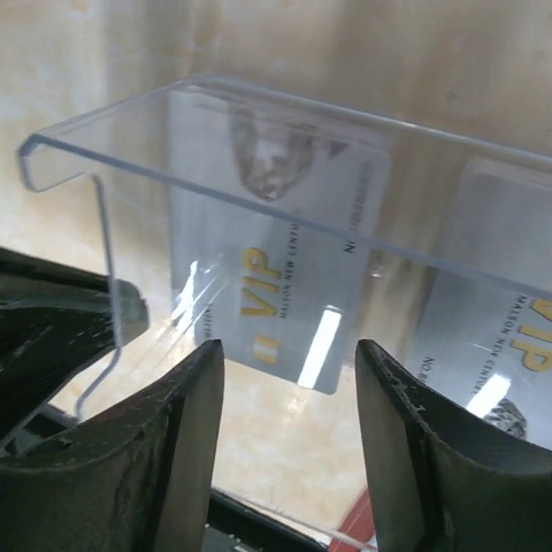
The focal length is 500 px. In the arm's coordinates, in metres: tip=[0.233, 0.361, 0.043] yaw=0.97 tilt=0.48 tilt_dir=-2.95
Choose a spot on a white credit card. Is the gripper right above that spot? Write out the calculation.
White credit card: pixel (267, 273)
Spot straight below the gripper: (310, 314)
Gap right in the image: about -0.014 m
Gap up in the image: about 0.015 m
Image right, in the arm's axes = (cos(yaw), sin(yaw)) = (cos(0.97), sin(0.97)) = (0.565, 0.825)
Image up, in the arm's axes = (-sin(yaw), cos(yaw)) = (-0.825, 0.565)
Move = gap right * image right + gap up * image up = -0.014 * (0.565, 0.825) + 0.015 * (-0.825, 0.565) = (-0.020, -0.003) m
Target = tip + move = (0.233, 0.361) + (-0.020, -0.003) = (0.213, 0.358) m
Length of the move = sqrt((-0.020)^2 + (-0.003)^2) = 0.02022 m
Lined up (within 0.02 m)? 0.02022 >= 0.02, so no
